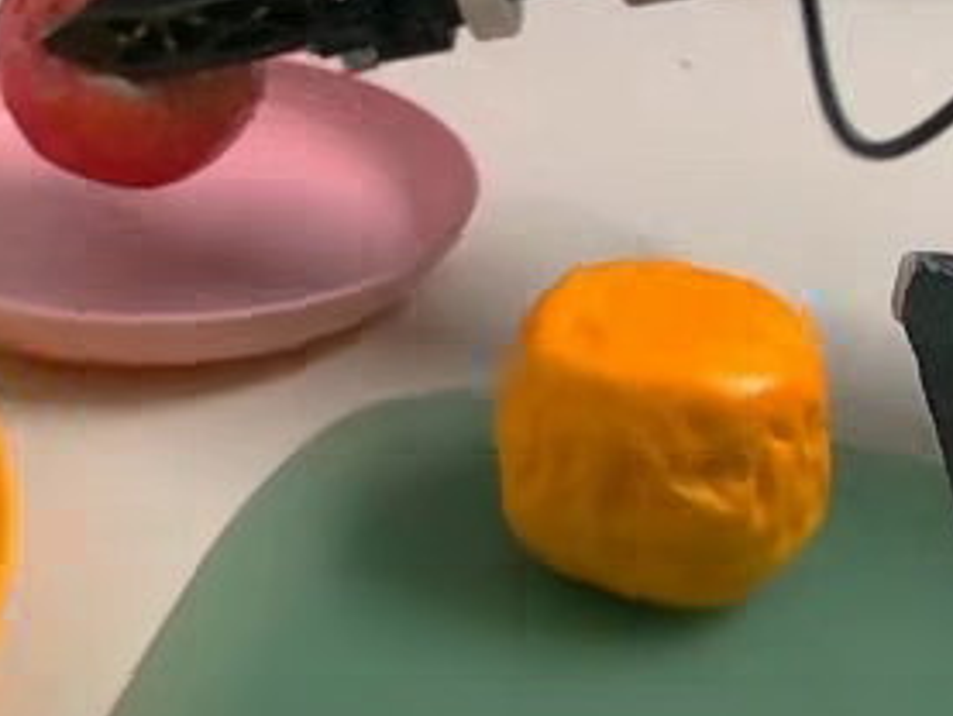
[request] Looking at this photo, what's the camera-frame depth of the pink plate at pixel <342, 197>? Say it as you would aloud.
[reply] forty-two centimetres
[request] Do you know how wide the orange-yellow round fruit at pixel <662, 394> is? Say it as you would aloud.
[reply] six centimetres
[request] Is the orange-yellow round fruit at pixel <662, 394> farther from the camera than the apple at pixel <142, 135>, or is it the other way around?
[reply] the apple
